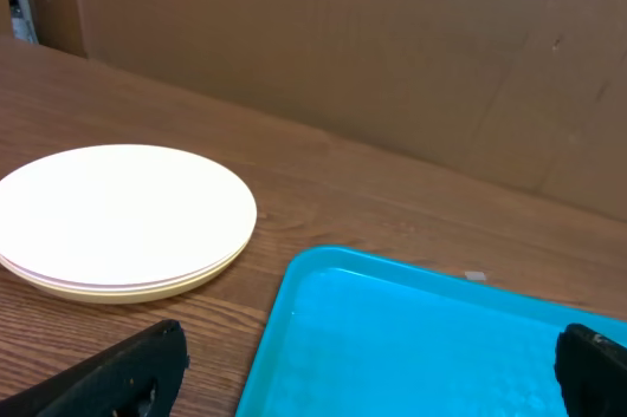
Measure the sideways offset of the white plate at pixel (x=116, y=215) from the jaws.
A. 21.3 centimetres to the left
B. 21.3 centimetres to the right
=> A
Which direction and how far sideways to align the fingertips with the turquoise tray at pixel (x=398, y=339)?
A. 2.1 centimetres to the left
B. 2.1 centimetres to the right
=> B
